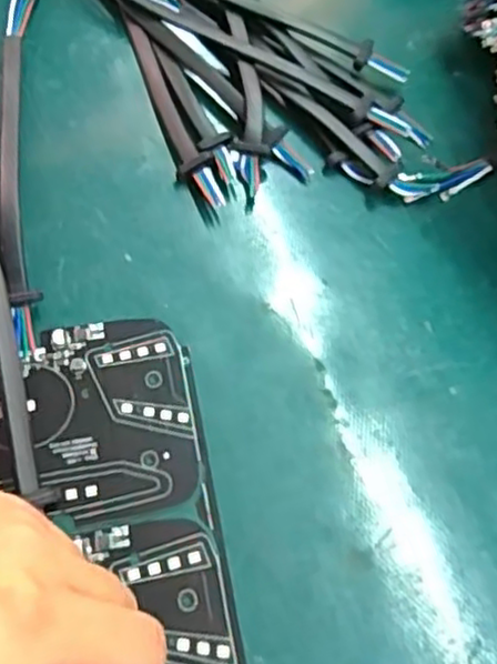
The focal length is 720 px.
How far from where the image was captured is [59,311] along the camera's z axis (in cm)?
30.8

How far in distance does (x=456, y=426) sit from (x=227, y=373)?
0.096 metres

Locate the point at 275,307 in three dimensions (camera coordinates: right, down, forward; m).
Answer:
(0.011, -0.013, 0.327)

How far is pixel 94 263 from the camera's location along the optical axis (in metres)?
0.321

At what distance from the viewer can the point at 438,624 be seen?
29.1 cm

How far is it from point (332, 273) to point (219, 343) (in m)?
0.063

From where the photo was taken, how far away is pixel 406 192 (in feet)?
1.153

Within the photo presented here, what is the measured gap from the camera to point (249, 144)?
340 millimetres

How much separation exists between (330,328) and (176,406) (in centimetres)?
7.6

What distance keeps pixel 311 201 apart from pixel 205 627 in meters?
0.186

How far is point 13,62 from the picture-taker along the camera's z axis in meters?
0.345

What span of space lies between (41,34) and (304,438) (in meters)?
0.248

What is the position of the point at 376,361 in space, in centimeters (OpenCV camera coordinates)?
(5.4, 1.0, 32.5)

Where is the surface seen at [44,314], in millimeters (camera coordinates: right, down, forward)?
(-88, -8, 309)

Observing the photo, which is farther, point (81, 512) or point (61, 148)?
point (61, 148)

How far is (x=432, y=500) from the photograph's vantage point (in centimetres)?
30.8

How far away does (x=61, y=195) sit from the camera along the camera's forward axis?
328 mm

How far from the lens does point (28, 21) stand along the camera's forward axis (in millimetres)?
361

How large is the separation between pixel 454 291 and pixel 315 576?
0.138 m
